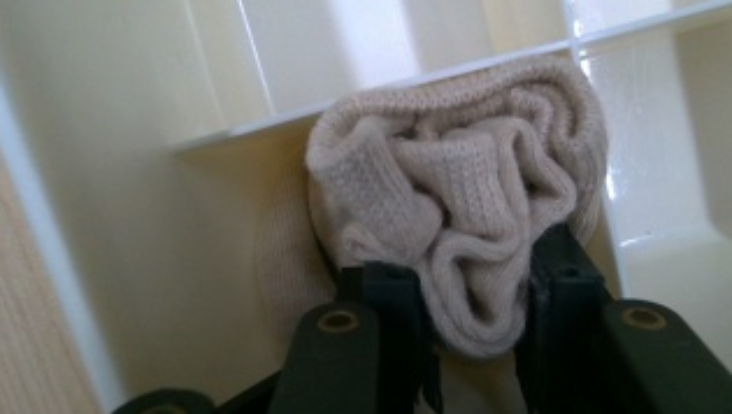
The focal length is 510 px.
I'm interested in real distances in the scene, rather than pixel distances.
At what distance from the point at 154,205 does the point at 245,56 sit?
0.143ft

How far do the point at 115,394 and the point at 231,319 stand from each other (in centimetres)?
3.7

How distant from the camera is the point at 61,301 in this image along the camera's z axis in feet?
0.45

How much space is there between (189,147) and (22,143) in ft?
0.13

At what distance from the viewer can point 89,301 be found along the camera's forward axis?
13.6cm

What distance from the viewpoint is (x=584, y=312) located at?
0.229ft

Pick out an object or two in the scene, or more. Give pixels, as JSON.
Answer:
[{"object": "bunched beige knit sock", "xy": [458, 203]}]

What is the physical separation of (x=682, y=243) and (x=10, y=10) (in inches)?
6.94

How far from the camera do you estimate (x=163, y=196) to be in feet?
0.43

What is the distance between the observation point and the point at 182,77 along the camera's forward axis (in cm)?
12.6

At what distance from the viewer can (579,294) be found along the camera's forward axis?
0.07 metres

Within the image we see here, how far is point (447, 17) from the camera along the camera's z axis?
12.3cm

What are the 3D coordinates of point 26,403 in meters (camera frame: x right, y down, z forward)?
(-0.088, 0.051, 0.141)

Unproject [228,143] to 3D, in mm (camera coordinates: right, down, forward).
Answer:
(-33, -16, 127)

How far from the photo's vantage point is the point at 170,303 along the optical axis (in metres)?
0.14
